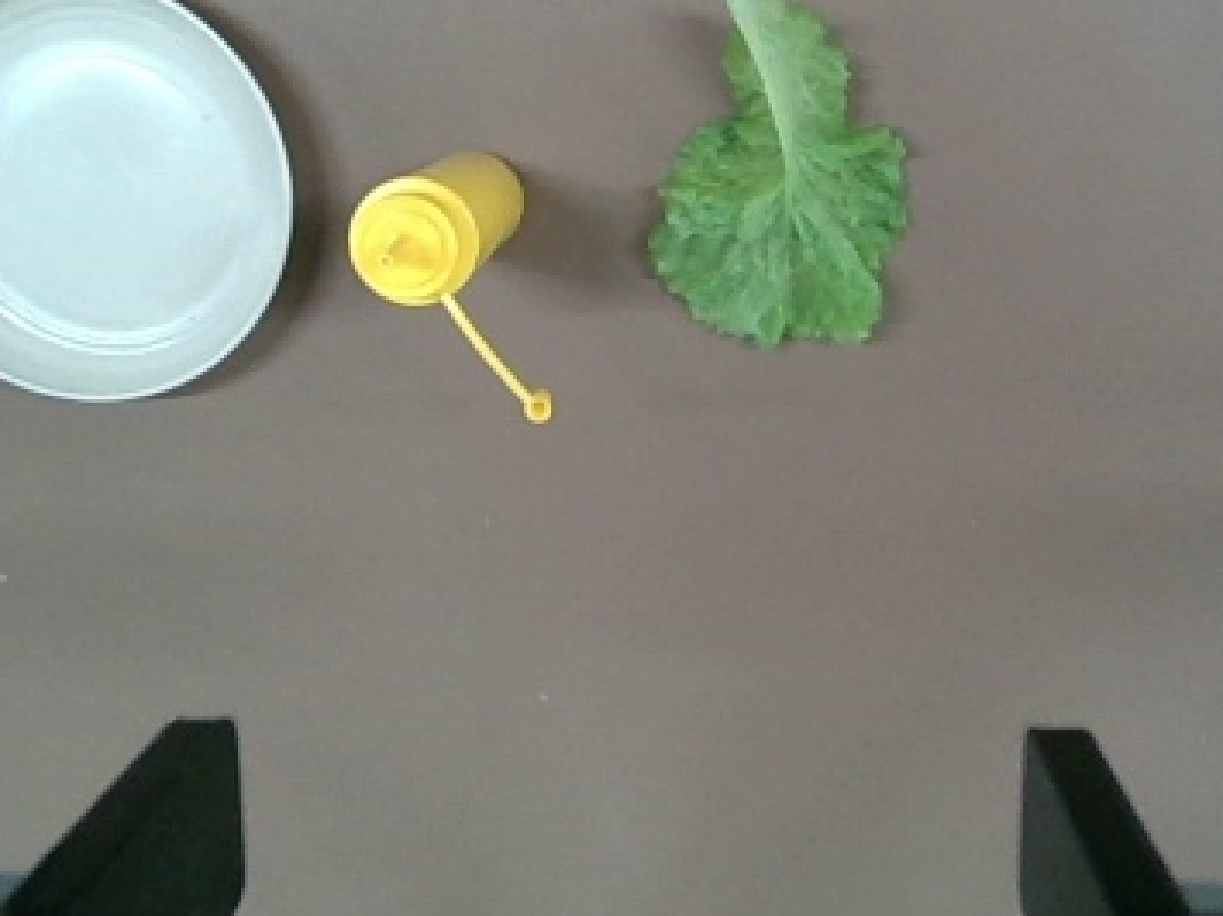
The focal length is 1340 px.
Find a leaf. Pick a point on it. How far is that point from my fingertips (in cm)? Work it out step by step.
Where the fingertips would meet: pixel (644, 759), depth ≈ 16.4 cm
Leaf: pixel (780, 225), depth ≈ 60.6 cm
Ahead = object depth − fingertip depth = 60.6 − 16.4 = 44.2 cm
Right of the fingertips ≈ 3.3 cm
Down from the fingertips ≈ -8.2 cm
Distance = √(ahead² + right² + down²) = √(44.2² + 3.3² + (-8.2)²) = 45.1 cm
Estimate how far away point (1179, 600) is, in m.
0.656
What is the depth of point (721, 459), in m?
0.649
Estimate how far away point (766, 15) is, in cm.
57.5
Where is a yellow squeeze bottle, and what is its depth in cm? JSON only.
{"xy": [428, 225], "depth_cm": 47.8}
